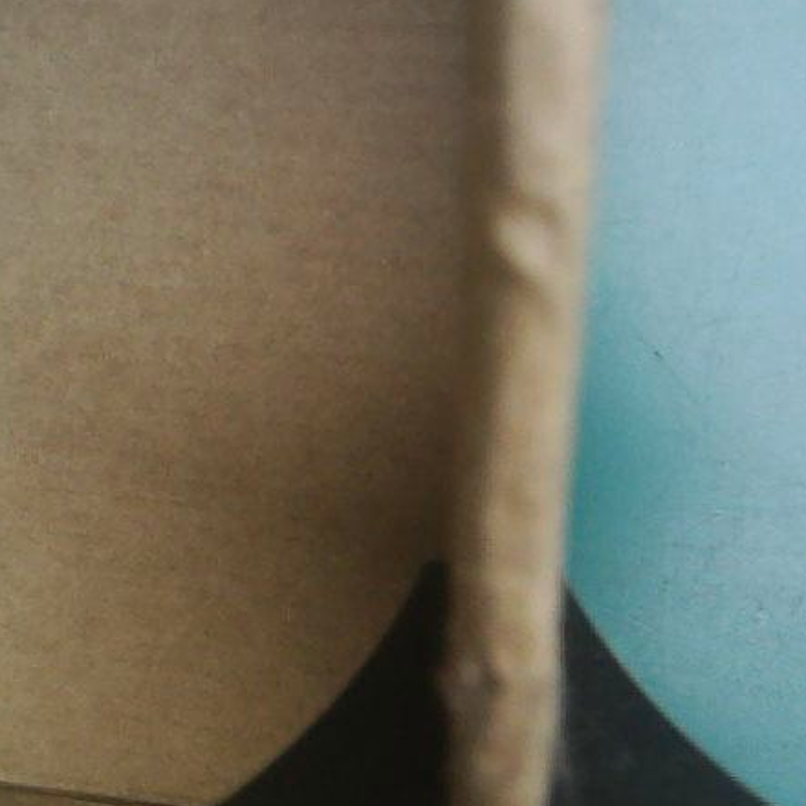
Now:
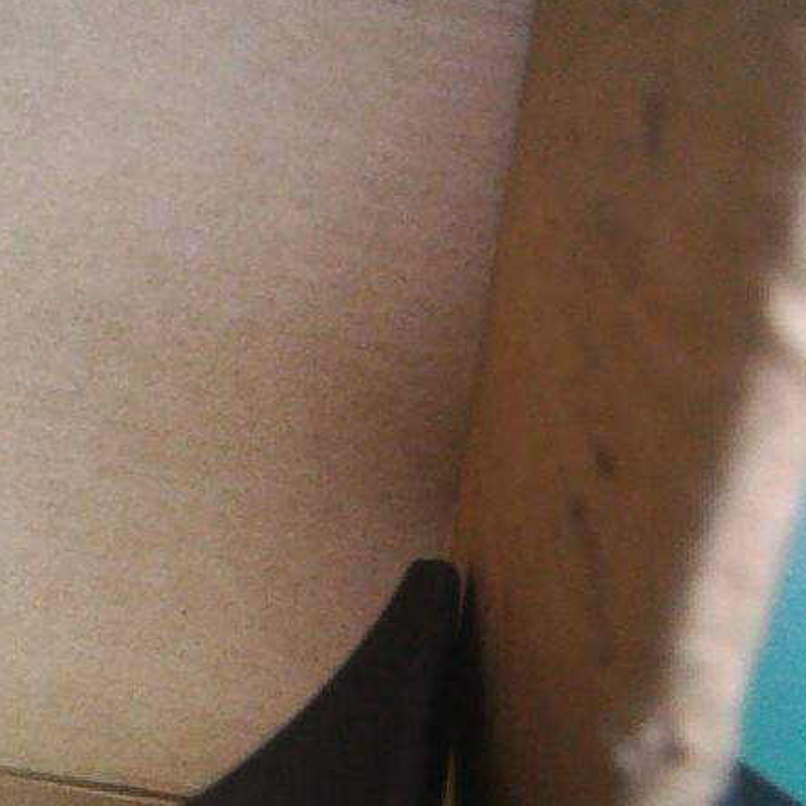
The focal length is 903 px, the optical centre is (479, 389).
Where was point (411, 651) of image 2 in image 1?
on the gripper
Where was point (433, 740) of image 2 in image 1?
on the gripper
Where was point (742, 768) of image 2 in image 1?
on the gripper
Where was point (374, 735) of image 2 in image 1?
on the gripper
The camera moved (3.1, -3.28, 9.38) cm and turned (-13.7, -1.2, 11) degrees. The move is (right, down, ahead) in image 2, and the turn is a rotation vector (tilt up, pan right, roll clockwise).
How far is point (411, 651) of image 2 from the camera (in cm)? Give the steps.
Same point in image 1: it moves with the camera, so can't triangulate
Depth ≈ 9.3 cm
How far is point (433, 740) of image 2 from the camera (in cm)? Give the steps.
Same point in image 1: it moves with the camera, so can't triangulate
Depth ≈ 8.3 cm
